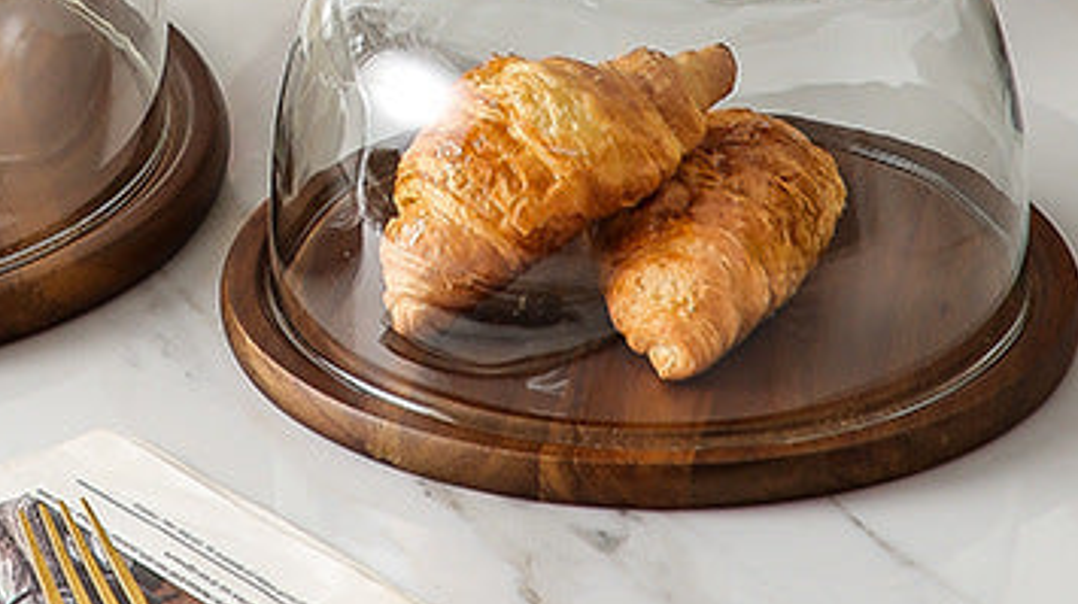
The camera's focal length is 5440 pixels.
What's the distance from my viewpoint to the croissant located at x=535, y=168? I need it in meters.
Maybe 1.36 metres.
open gripper how much for the croissant located at x=535, y=168? I need it in meters.
0.05 metres or so.
How long is the croissant located at x=535, y=168 in reality? I need it in meters.
0.10 metres or so.
